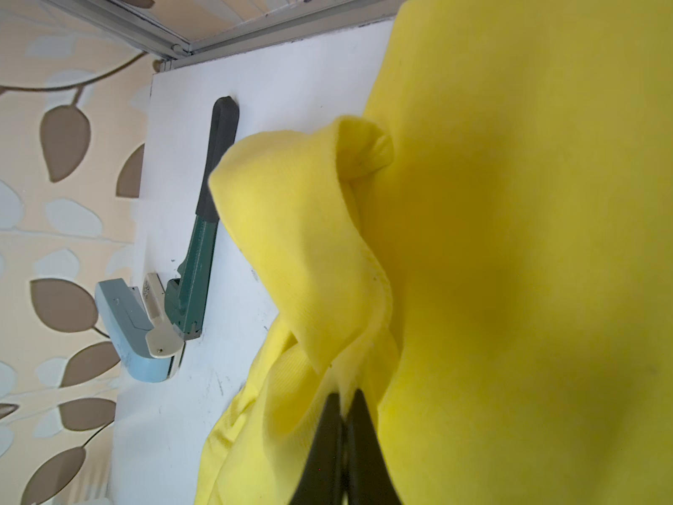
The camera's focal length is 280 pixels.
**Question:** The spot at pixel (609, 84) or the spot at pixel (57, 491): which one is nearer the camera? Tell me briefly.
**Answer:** I'd say the spot at pixel (609, 84).

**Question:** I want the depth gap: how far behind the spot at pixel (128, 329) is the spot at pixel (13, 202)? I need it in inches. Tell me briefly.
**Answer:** About 3.9 inches.

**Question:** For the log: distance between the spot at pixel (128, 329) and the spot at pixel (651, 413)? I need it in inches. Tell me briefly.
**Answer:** 15.9 inches or so.

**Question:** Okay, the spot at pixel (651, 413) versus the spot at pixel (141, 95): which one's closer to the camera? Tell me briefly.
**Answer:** The spot at pixel (651, 413) is the nearer one.

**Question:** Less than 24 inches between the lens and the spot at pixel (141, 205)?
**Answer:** yes

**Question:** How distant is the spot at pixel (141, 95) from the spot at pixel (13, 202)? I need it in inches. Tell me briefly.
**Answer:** I get 9.2 inches.

